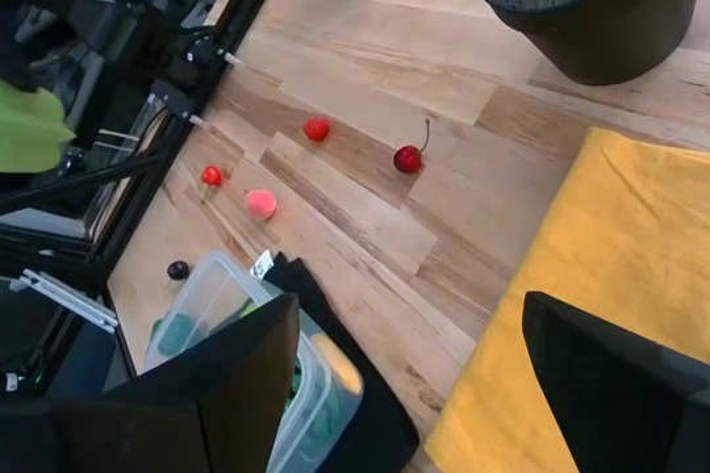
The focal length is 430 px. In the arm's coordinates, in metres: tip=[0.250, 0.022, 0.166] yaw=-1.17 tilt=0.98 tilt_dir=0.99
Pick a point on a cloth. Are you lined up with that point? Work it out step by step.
Cloth: at (659, 251)
Spot straight below the gripper: (600, 367)
Offset right in the picture ~ 0.042 m
Offset up in the picture ~ 0.057 m
Picture right, in the arm's axes = (cos(yaw), sin(yaw)) = (cos(-1.17), sin(-1.17)) = (0.390, -0.921)
Picture up, in the arm's axes = (-sin(yaw), cos(yaw)) = (0.921, 0.390)
Move = offset right * picture right + offset up * picture up = 0.042 * (0.390, -0.921) + 0.057 * (0.921, 0.390) = (0.069, -0.016) m
Target = tip + move = (0.250, 0.022) + (0.069, -0.016) = (0.319, 0.006) m
Distance to move = sqrt(0.069**2 + (-0.016)**2) = 0.071 m
Lined up (within 0.02 m)? 0.071 >= 0.02, so no
